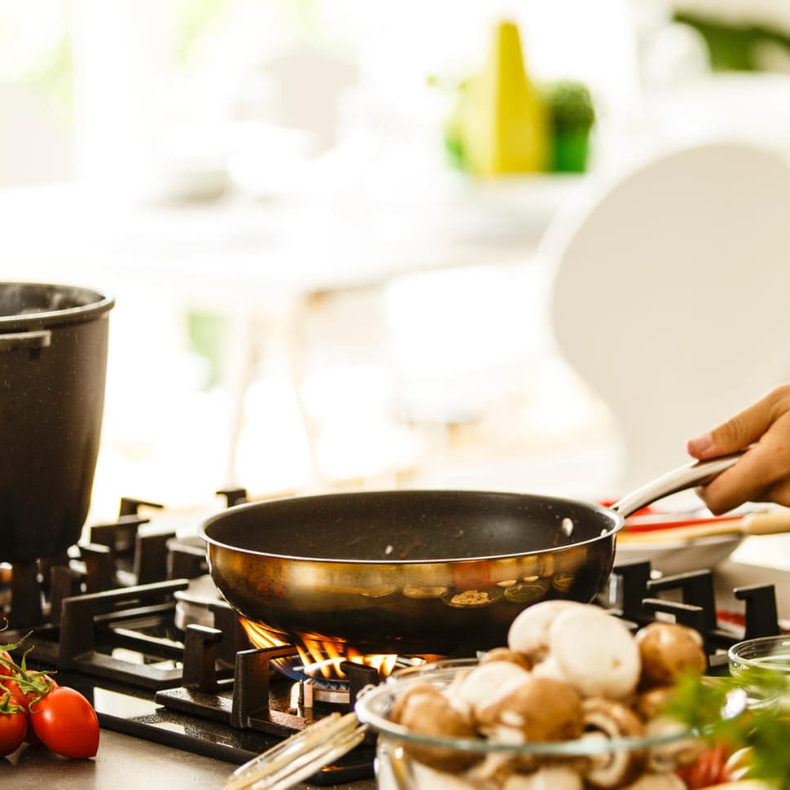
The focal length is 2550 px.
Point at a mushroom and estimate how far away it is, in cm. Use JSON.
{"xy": [533, 712], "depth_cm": 115.8}
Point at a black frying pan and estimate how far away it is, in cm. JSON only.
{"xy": [418, 560], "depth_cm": 146.5}
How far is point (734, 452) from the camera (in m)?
1.661
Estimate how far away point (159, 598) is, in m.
1.725
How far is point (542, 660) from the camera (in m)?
1.224
